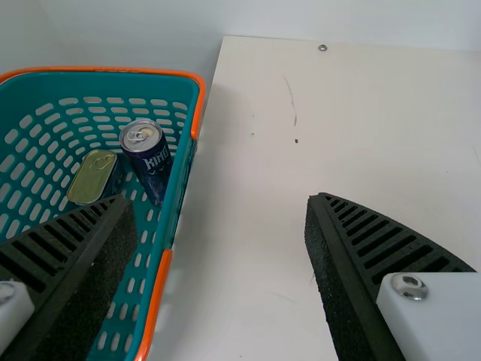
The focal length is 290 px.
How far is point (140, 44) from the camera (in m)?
0.543
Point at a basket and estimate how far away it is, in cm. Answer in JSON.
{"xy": [64, 112], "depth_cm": 44.3}
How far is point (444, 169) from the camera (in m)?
0.360
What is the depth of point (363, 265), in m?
0.079
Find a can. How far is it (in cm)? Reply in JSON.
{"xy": [143, 139], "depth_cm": 37.2}
